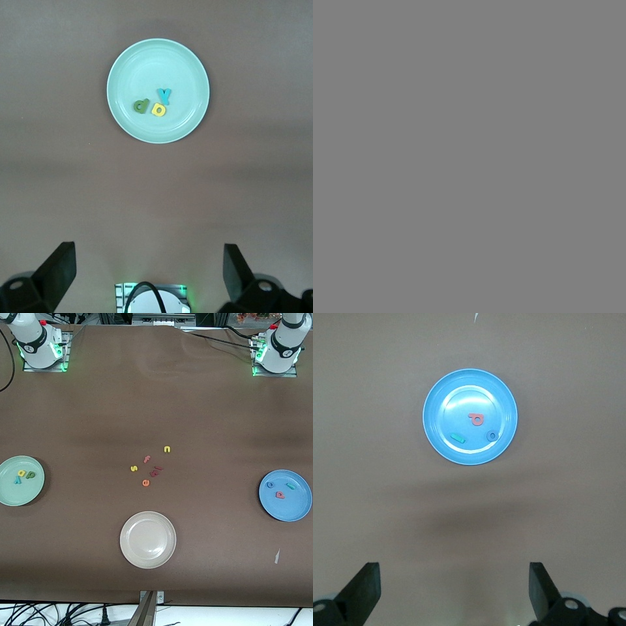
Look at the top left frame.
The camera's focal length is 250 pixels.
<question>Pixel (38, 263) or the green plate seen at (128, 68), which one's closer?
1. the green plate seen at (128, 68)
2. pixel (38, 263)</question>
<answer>1</answer>
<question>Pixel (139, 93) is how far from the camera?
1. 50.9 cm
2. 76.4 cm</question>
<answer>1</answer>
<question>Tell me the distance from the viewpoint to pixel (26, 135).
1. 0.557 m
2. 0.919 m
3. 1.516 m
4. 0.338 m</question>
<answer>1</answer>
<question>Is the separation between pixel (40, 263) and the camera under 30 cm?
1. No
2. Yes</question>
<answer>1</answer>
